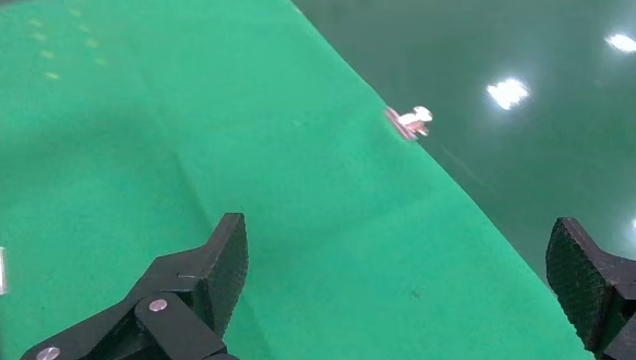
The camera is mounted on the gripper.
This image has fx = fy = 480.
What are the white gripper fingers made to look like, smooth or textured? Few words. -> They're black, and look textured.
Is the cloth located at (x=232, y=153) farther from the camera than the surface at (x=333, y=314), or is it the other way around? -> The cloth located at (x=232, y=153).
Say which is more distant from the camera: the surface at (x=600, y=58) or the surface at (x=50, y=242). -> The surface at (x=600, y=58).
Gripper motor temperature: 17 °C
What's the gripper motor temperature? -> The gripper motor temperature is 17 °C.
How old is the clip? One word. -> Unknown
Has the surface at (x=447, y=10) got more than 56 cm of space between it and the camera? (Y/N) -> Y.
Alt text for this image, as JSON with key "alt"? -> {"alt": "A robot gripper's two black fingers over a green cloth with a shiny metal clip on its edge"}
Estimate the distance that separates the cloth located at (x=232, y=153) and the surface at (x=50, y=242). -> About 27.3 cm.
